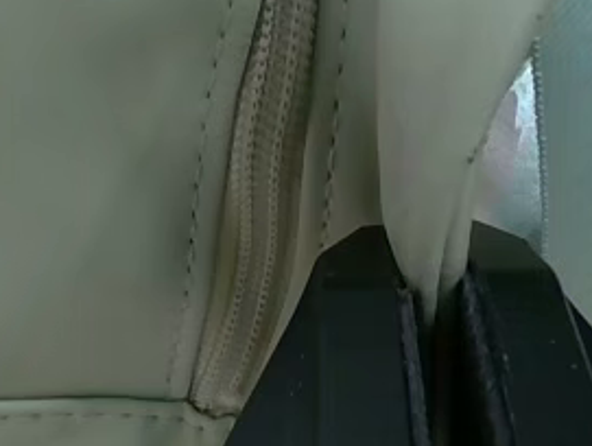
- Compute the depth of the spot at 136,171 in camera coordinates. (Unit: cm) A rough figure will do. Digits only.
= 11
- What depth does the camera see the spot at 77,130 at (cm)? A rough figure will do. Digits only.
= 11
- What depth would a depth sensor at the camera report for the spot at 156,440 (cm)? A rough figure will do. Digits only.
= 12
- In three-dimensional space, how far apart are the spot at 77,130 and the spot at 156,440 (cm)? A rough figure will do. Digits only.
= 5
- Give me the depth of the spot at 154,335. (Unit: cm) A rough figure will do. Digits only.
= 12
- What's the camera's distance to the spot at 68,53 (cm)? A rough figure will do. Digits only.
= 10
- Report the depth value at the spot at 337,138. (Unit: cm) A rough figure will do. Digits only.
= 10
